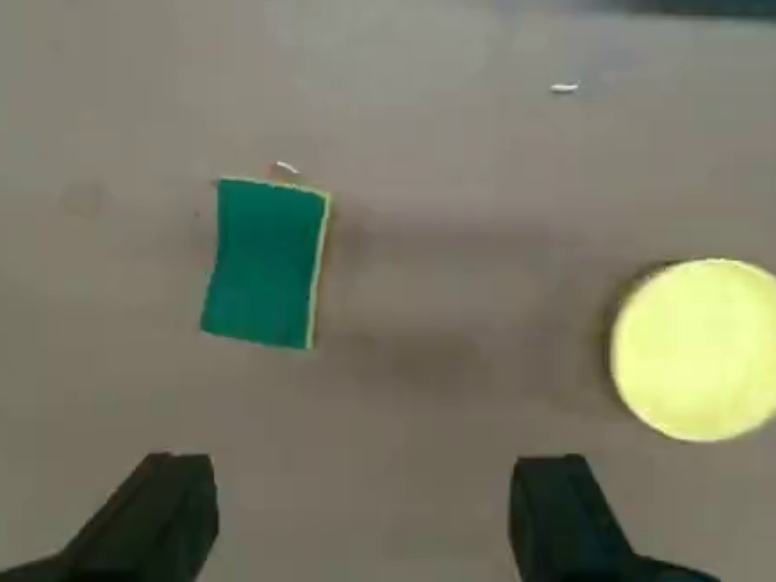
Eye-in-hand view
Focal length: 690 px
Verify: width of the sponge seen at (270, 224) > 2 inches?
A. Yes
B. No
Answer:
A
